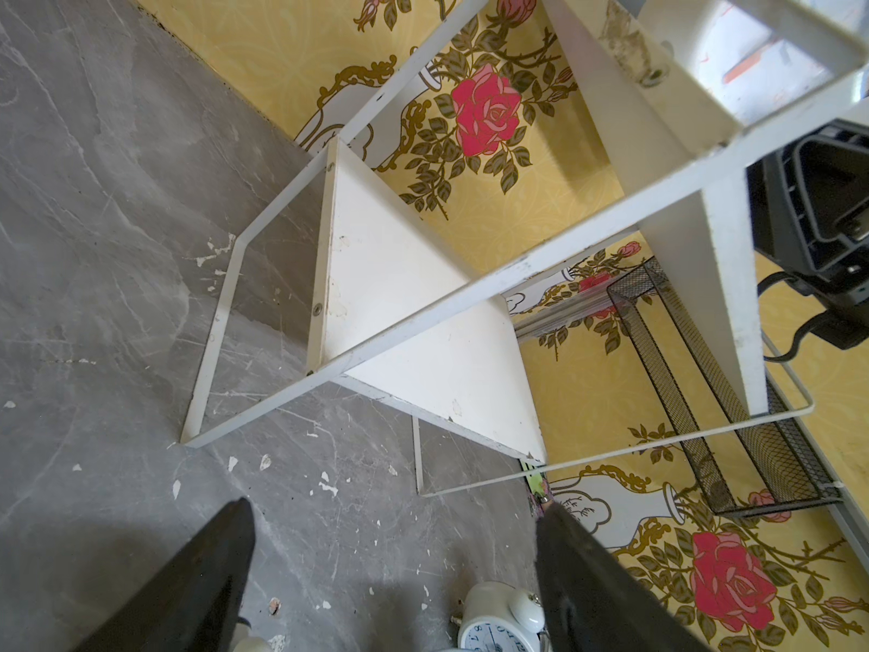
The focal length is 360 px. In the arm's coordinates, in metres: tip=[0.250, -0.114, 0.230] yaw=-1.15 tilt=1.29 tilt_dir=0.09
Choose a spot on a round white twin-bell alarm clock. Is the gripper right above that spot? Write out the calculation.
Round white twin-bell alarm clock: at (502, 623)
Spot straight below the gripper: (102, 579)
Offset right in the picture ~ 0.342 m
Offset up in the picture ~ -0.019 m
Picture right, in the arm's axes = (cos(yaw), sin(yaw)) = (cos(-1.15), sin(-1.15)) = (0.408, -0.913)
Picture up, in the arm's axes = (-sin(yaw), cos(yaw)) = (0.913, 0.408)
Move = offset right * picture right + offset up * picture up = 0.342 * (0.408, -0.913) + (-0.019) * (0.913, 0.408) = (0.122, -0.320) m
New position = tip + move = (0.250, -0.114) + (0.122, -0.320) = (0.372, -0.434) m
Distance to move = sqrt(0.122**2 + (-0.320)**2) = 0.342 m
Lined up (within 0.02 m)? 0.342 >= 0.02, so no
